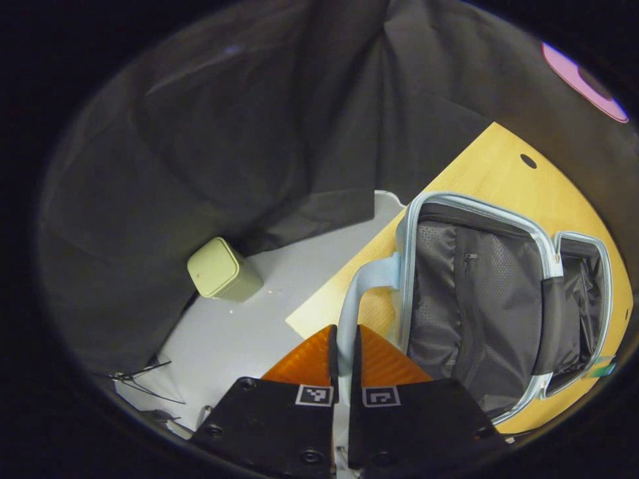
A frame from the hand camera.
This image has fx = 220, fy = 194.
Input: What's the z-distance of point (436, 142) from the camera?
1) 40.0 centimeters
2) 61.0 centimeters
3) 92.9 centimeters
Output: 2
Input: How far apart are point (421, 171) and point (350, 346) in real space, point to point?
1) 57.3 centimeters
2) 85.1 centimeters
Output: 2
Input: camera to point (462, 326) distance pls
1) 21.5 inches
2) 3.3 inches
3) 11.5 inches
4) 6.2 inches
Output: 4
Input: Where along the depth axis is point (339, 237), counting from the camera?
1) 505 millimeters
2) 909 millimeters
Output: 2
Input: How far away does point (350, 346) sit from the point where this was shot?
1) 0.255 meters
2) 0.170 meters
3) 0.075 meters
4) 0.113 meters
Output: 4
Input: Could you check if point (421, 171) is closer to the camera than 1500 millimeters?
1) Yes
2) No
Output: 1
